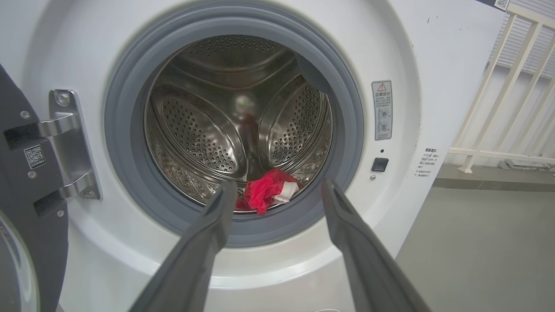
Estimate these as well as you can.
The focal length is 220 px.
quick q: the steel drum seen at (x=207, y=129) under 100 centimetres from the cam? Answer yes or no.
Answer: Yes
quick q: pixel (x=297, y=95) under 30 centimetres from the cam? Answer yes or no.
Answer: No
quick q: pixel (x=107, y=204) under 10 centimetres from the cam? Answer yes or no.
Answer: No
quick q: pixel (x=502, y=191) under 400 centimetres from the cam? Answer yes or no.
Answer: Yes
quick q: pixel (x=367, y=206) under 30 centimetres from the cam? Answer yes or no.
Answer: No
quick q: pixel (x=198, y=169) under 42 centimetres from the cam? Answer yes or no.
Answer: No
